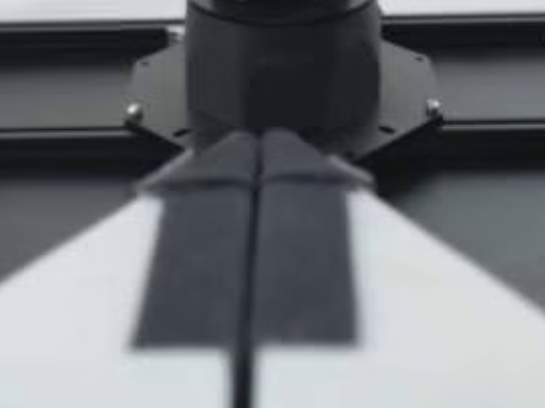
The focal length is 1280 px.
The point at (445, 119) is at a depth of 80.5 centimetres.
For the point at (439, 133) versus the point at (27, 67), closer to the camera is the point at (439, 133).
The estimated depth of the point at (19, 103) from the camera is 89.2 centimetres.
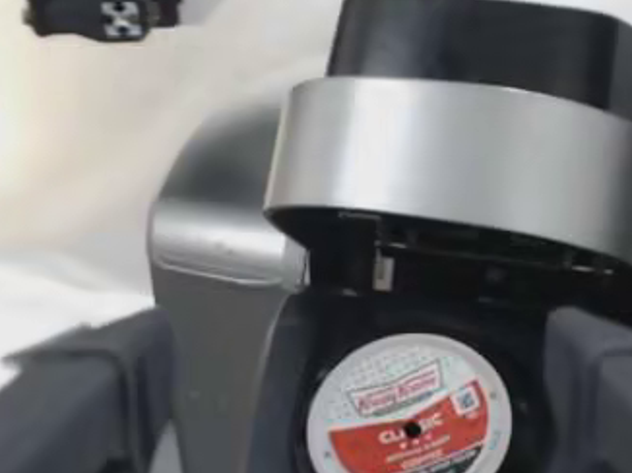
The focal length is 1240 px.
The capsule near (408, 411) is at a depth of 30.0 centimetres.
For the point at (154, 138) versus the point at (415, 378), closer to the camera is the point at (415, 378).
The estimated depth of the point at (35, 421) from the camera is 8.6 centimetres.
